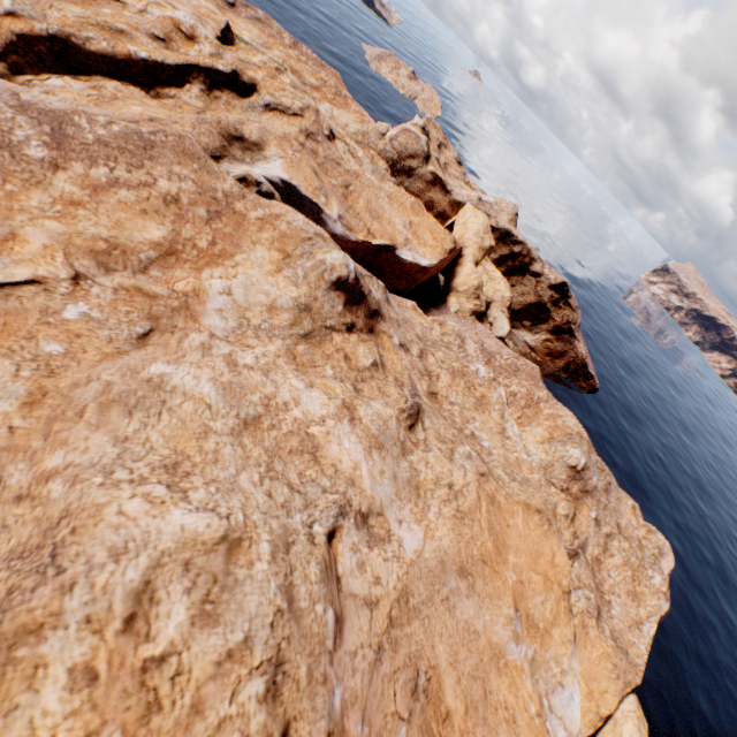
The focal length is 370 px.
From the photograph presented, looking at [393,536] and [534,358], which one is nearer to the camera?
[393,536]

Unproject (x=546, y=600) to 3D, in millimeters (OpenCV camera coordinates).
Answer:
(8464, 11039, 17531)

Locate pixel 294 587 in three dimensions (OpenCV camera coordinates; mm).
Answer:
(-2198, 6493, 10906)

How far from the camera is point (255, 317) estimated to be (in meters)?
18.5

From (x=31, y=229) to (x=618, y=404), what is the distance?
82.3 m

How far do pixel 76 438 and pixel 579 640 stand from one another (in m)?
32.8

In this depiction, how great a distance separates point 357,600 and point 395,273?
2901 cm

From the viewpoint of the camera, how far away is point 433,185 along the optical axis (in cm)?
5144

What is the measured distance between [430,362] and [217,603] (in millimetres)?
19886

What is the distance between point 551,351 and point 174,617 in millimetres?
62372

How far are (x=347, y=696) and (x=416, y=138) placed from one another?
5736cm

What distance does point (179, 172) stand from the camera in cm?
1903

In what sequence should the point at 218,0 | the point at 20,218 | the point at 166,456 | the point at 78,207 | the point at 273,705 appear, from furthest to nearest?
the point at 218,0 > the point at 78,207 > the point at 20,218 > the point at 166,456 > the point at 273,705

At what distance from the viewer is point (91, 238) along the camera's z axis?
49.4 ft

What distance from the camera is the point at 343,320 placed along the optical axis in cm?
2111

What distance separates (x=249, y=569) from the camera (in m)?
10.4

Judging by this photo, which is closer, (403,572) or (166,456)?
(166,456)

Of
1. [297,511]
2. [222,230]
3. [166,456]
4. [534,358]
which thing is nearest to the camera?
[166,456]

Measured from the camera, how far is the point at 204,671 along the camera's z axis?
880 cm

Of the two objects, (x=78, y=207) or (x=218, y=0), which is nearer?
(x=78, y=207)

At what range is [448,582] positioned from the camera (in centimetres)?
1537

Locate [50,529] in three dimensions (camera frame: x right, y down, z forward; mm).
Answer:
(-7898, 3985, 9141)

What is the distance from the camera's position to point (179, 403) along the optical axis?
1355cm
